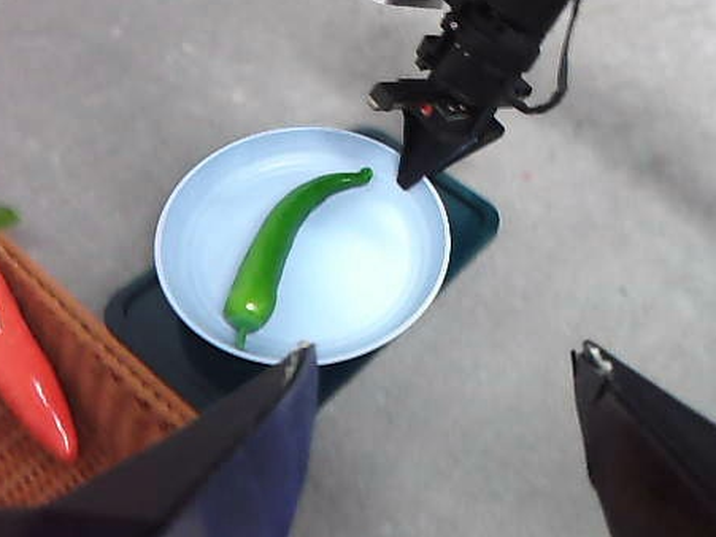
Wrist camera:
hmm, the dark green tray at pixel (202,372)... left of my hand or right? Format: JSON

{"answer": "left"}

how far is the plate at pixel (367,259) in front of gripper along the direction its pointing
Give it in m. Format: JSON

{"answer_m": 0.395}

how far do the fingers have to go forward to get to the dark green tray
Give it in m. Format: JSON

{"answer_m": 0.305}

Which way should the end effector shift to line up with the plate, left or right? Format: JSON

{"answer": "left"}

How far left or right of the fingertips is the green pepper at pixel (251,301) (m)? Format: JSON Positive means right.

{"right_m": -0.130}

